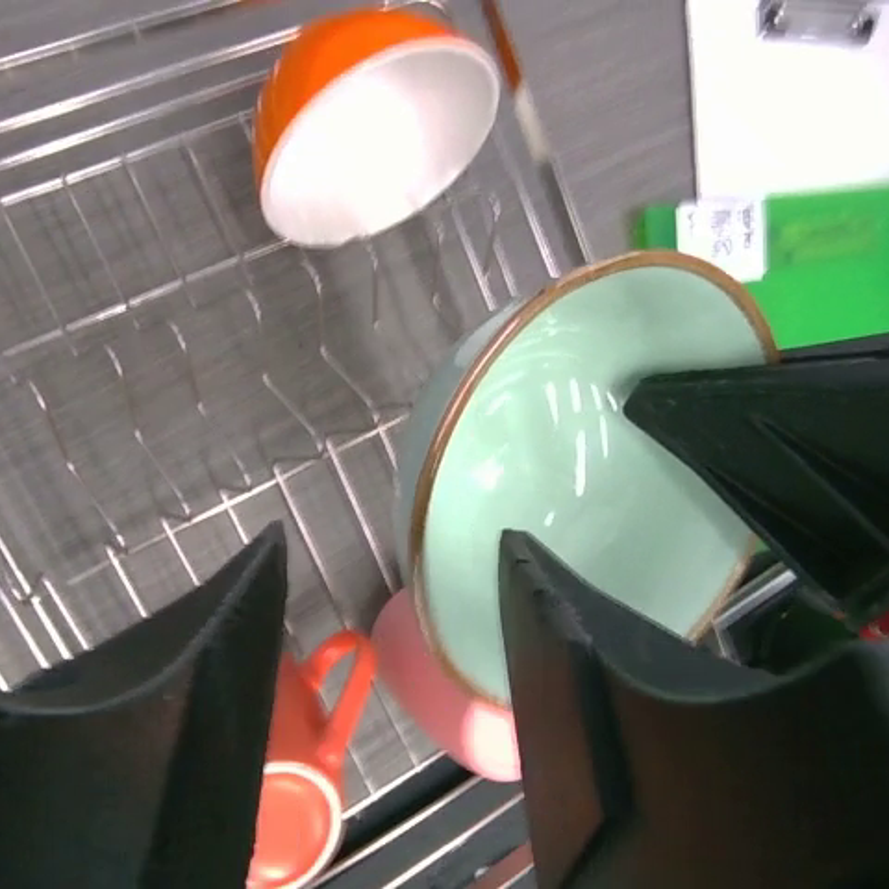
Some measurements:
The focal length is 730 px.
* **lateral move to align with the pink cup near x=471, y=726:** right: 0.027m
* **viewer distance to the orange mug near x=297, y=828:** 0.289m
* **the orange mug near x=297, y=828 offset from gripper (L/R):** left: 0.044m
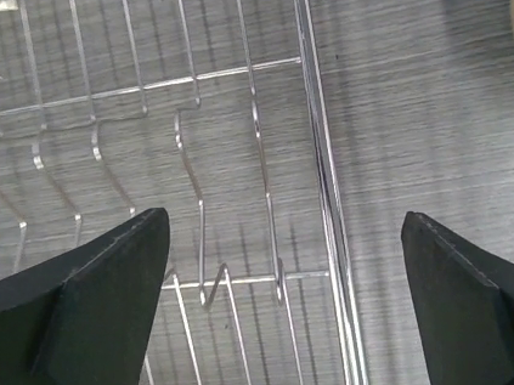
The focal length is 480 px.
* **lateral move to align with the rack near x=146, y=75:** left: 0.082m
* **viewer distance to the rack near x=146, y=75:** 0.274m
